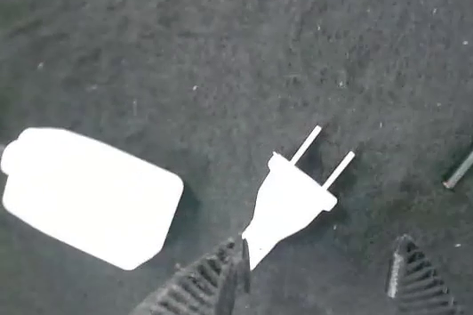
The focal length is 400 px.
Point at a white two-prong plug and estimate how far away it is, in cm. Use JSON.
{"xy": [290, 202], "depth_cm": 12.9}
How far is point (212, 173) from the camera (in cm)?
13.5
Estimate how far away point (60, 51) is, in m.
0.134
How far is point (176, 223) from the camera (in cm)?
13.9
